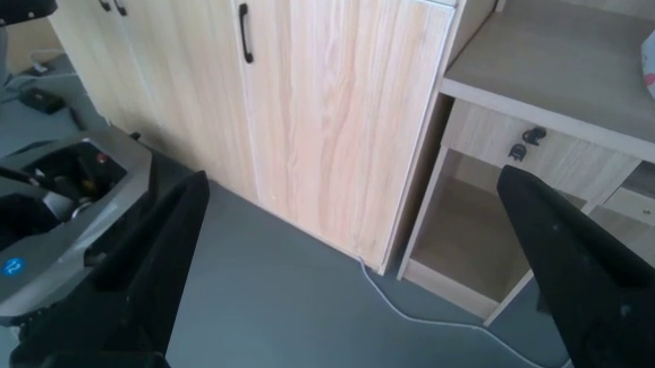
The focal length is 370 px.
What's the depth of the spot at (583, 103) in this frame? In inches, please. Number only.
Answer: 22
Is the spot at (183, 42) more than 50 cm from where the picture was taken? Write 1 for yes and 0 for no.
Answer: 1
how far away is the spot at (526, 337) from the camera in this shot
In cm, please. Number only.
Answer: 95
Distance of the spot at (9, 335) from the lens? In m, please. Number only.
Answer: 0.88
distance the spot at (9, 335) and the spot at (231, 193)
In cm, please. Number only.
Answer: 68
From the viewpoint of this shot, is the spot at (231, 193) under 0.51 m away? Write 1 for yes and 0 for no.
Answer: 0
